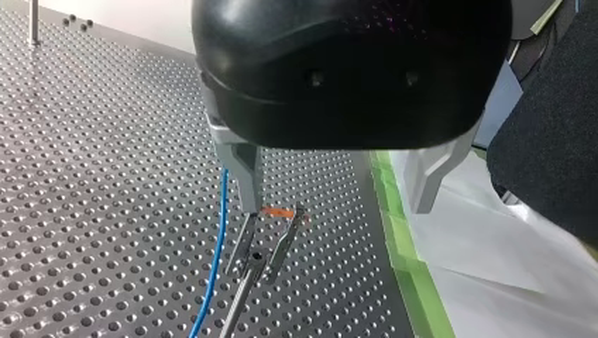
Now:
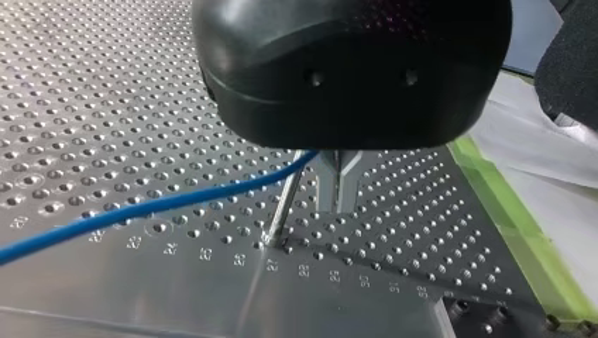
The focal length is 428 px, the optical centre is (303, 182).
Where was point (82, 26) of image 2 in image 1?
[66, 130]
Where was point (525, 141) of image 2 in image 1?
[464, 231]
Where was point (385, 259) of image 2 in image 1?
out of view
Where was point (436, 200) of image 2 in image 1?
[366, 312]
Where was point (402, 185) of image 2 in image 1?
[338, 296]
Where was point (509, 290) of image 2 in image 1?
out of view
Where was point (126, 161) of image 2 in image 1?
[93, 290]
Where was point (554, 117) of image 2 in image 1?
[502, 194]
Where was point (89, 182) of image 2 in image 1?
[60, 316]
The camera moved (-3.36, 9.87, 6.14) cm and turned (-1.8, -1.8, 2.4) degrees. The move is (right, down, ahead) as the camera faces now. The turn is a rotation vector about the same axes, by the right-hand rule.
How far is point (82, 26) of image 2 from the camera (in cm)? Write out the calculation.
In image 1: (66, 130)
Lens distortion: small
With the camera's turn undone = (66, 130) rotated by (1.8, 1.8, -2.4) degrees = (80, 127)
Shift in y = 127 - 26 = 101 px
Pixels from centre = 127 - 182 = -55 px
Depth = (focal length * move down - pixels from centre * move ahead) / shift = (428 * 9.87 - (-55) * 6.14) / 101 = (4224.36 - (-337.7)) / 101 = 4562.06 / 101 = 45.2 cm
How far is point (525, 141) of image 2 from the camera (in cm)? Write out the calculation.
In image 1: (464, 231)
Lens distortion: small
With the camera's turn undone = (464, 231) rotated by (1.8, 1.8, -2.4) degrees = (481, 211)
Shift in y = 211 - 141 = 70 px
Pixels from centre = 211 - 182 = 29 px
Depth = (focal length * move down - pixels from centre * move ahead) / shift = (428 * 9.87 - 29 * 6.14) / 70 = (4224.36 - 178.06) / 70 = 4046.3 / 70 = 57.8 cm
